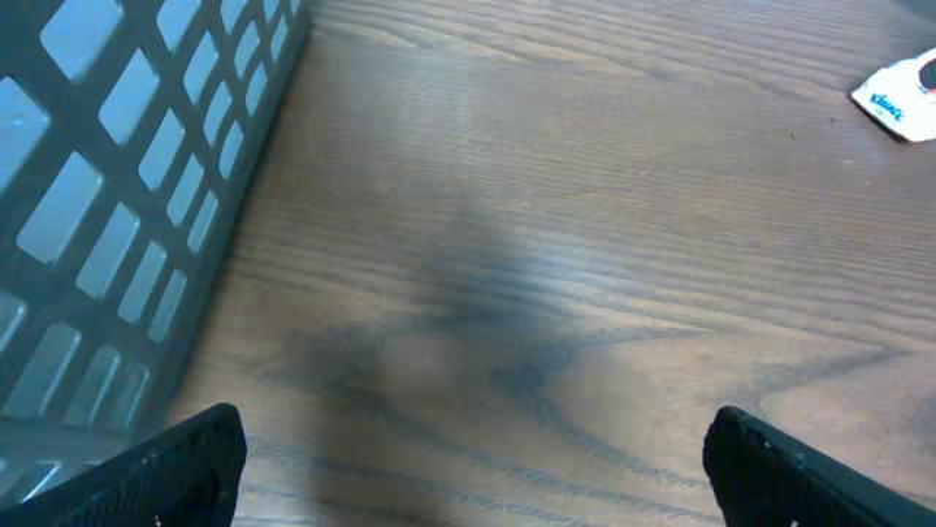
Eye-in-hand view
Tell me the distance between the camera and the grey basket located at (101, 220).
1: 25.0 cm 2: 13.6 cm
2
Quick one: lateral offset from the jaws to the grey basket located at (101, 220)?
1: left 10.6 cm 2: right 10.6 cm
1
